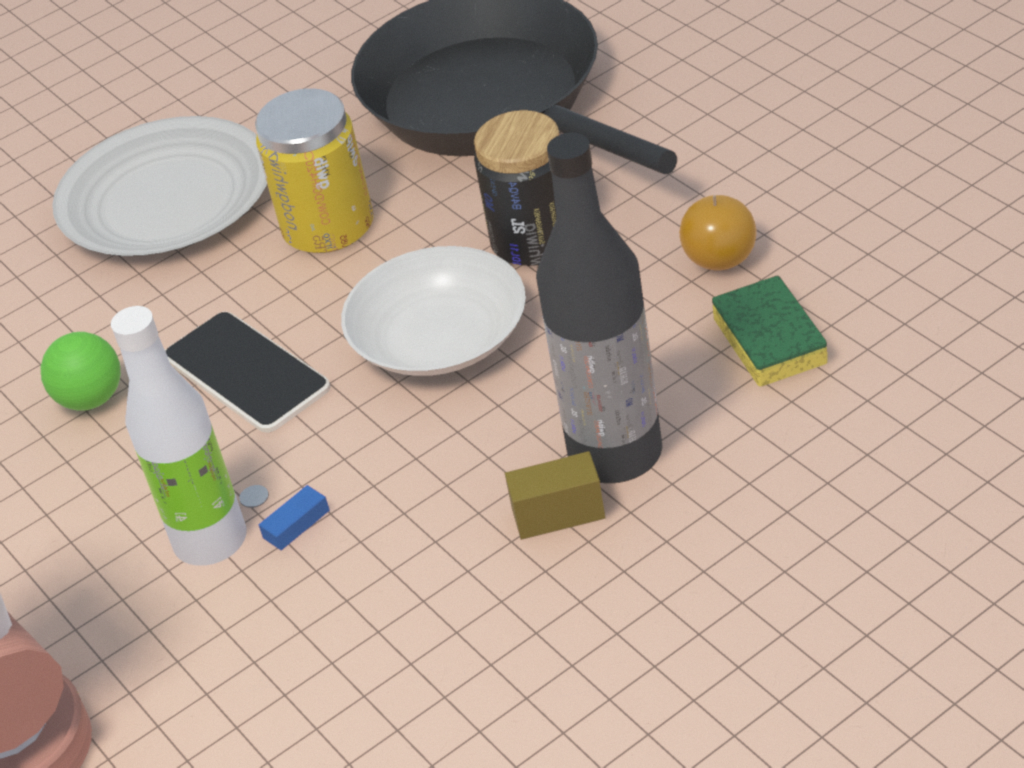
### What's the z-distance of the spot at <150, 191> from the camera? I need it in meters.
1.97

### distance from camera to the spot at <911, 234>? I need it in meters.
1.78

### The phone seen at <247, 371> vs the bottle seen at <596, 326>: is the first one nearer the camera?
no

